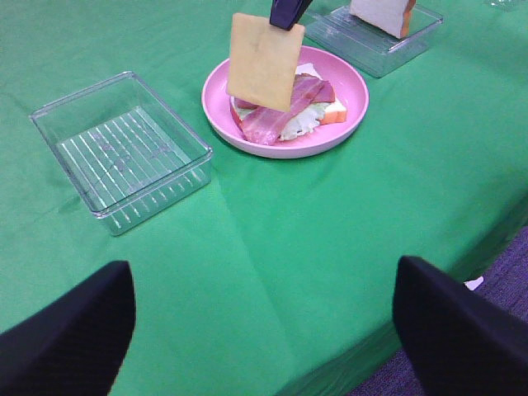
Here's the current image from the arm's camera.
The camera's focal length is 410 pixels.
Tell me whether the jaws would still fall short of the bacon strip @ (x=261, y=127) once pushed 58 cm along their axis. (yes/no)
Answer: no
